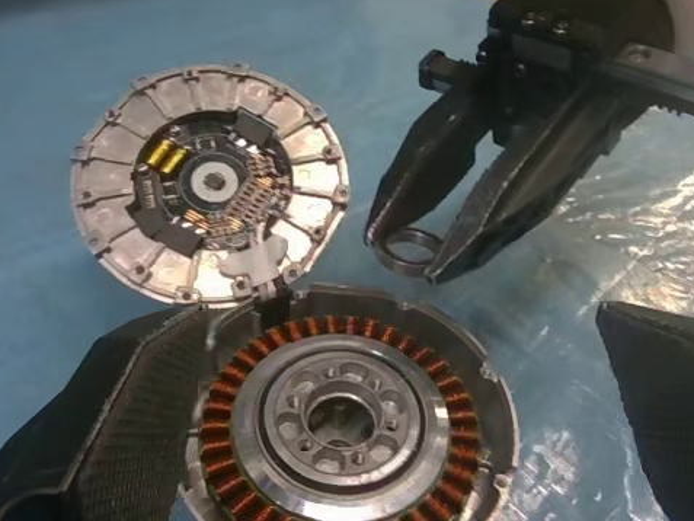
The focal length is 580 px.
| distance between the rotor @ x=347, y=456 and the spot at x=520, y=283 | 13 centimetres. |
| measured depth of the rotor @ x=347, y=456 | 15 centimetres. |
| estimated depth of the spot at x=127, y=147 | 19 centimetres. |
| est. distance the spot at x=127, y=147 to the spot at x=70, y=427 | 15 centimetres. |
| farther from camera (the spot at x=397, y=89 vs the spot at x=520, y=283) | The spot at x=397, y=89. |
